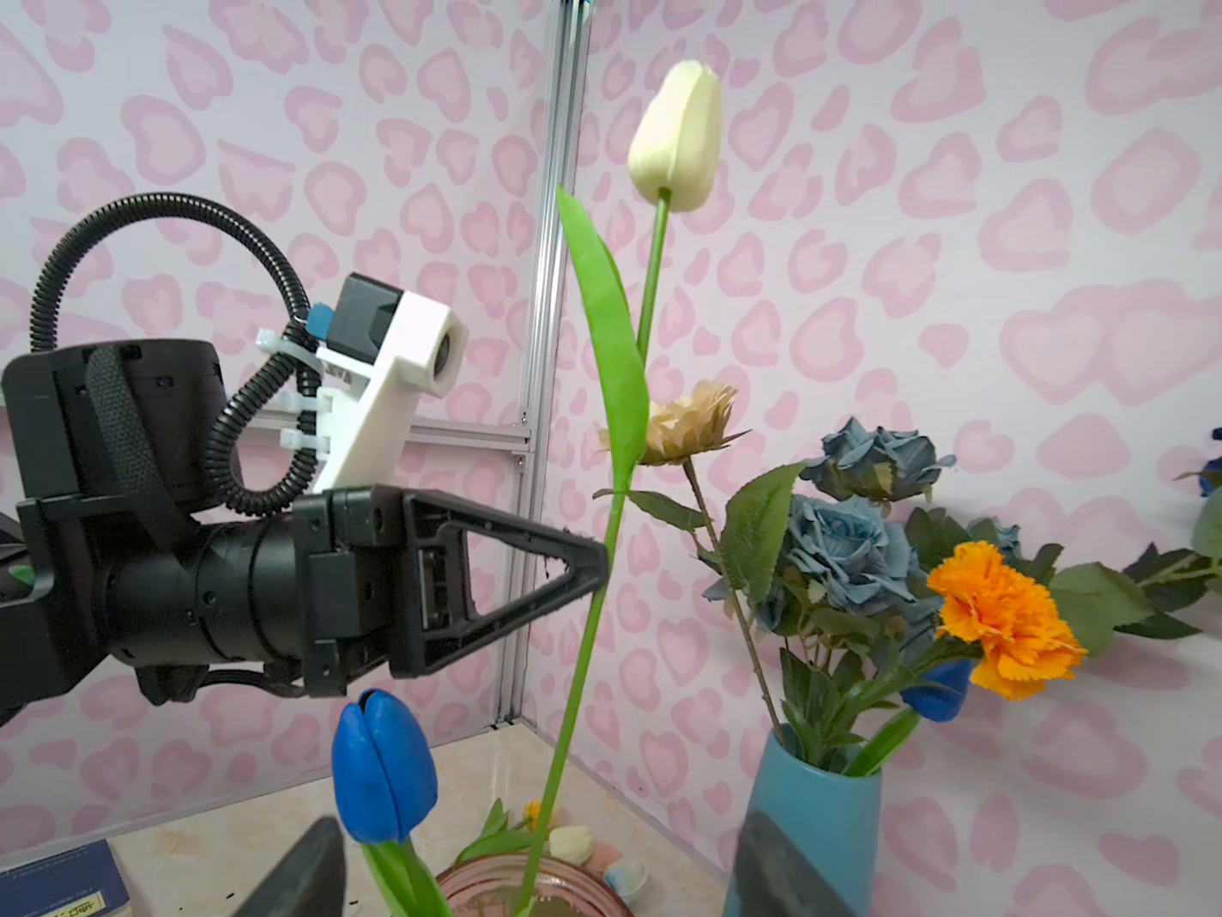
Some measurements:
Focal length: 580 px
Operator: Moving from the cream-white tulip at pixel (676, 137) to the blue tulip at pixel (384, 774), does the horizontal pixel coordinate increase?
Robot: no
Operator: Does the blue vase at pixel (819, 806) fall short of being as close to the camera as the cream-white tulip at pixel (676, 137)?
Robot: yes
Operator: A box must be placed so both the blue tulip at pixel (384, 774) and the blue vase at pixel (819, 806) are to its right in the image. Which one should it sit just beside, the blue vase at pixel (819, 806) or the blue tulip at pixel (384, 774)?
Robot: the blue tulip
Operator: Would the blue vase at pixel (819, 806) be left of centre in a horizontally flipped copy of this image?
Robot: yes
